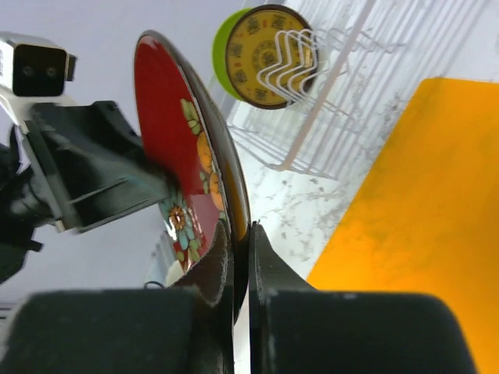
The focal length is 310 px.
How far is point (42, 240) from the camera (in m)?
0.71
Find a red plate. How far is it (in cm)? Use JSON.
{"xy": [185, 138], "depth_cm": 17.6}
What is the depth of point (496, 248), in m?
0.24
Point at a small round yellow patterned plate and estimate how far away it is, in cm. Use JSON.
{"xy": [252, 51], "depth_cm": 46.9}
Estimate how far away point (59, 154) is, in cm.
22.5
